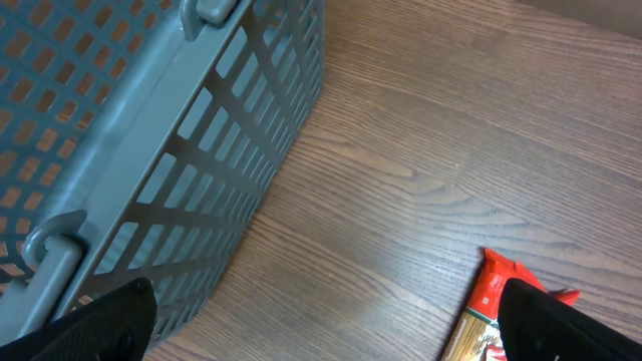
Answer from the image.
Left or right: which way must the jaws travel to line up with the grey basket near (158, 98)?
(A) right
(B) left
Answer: (B)
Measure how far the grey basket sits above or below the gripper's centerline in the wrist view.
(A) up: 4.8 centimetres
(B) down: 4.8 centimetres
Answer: (A)
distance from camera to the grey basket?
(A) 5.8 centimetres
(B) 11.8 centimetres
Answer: (B)
